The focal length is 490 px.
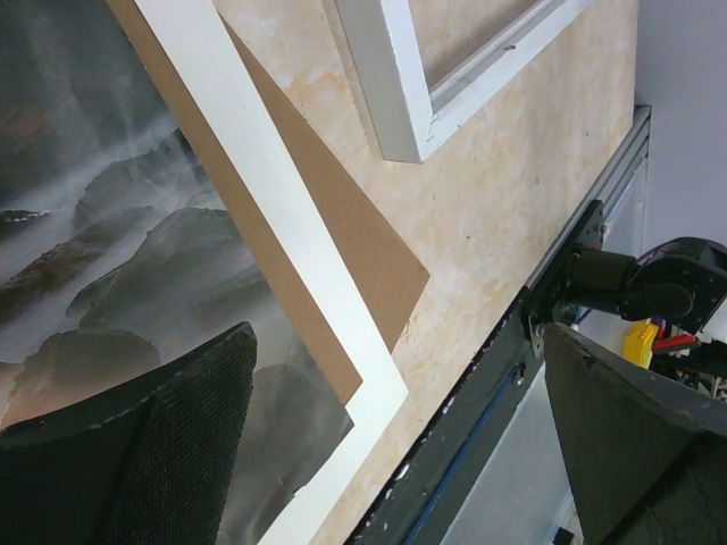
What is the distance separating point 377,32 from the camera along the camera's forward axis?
21.4cm

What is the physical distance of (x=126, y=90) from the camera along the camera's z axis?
0.160 m

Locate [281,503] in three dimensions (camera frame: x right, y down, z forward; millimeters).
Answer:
(-43, 121, 259)

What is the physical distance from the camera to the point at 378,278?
281 millimetres

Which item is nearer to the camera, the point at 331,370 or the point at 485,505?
the point at 331,370

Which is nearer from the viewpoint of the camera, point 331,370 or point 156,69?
point 156,69

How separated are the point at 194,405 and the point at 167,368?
1.1 cm

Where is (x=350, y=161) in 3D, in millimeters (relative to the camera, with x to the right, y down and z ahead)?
(-6, -55, 245)

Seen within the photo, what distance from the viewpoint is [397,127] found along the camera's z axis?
0.243 metres

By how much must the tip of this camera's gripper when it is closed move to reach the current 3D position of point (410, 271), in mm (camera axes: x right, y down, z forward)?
(18, -20, 154)

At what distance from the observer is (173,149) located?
17.5 cm

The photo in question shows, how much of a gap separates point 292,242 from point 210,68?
79 mm

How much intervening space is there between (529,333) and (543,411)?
0.153 m

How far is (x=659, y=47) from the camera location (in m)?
0.601

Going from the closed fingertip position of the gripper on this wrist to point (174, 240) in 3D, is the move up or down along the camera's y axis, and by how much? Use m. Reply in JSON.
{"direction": "up", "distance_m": 0.031}

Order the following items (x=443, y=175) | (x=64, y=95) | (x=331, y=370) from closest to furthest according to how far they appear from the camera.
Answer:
1. (x=64, y=95)
2. (x=331, y=370)
3. (x=443, y=175)

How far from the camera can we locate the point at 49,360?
16.2cm

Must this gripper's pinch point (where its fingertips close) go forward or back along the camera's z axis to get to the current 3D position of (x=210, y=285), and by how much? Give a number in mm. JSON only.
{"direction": "forward", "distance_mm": 50}

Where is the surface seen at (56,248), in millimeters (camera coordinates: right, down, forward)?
(-93, -7, 156)

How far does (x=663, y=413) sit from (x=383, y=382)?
0.772ft

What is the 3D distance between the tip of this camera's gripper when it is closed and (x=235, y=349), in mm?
48

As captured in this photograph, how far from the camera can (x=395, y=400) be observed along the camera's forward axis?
32.2 cm

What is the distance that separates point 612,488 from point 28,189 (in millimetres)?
170

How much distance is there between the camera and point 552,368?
0.445 ft

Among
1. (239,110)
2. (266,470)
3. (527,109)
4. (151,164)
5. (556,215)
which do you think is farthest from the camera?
(556,215)

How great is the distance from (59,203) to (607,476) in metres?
0.166

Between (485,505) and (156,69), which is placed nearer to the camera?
(156,69)
